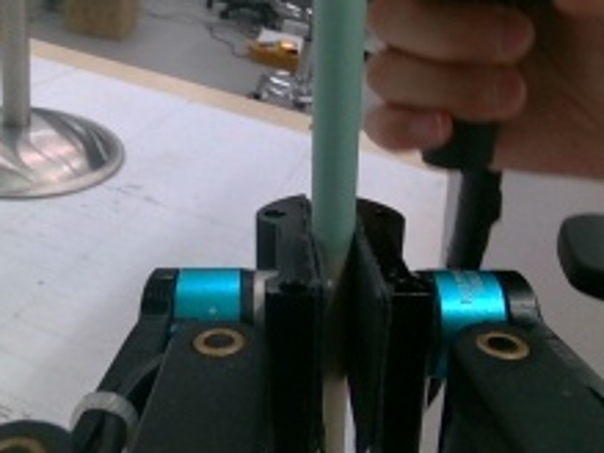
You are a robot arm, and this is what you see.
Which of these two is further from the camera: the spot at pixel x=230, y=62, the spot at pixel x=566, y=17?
The spot at pixel x=230, y=62
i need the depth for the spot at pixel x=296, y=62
278.3 cm
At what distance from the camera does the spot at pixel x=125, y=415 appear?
6.2 cm
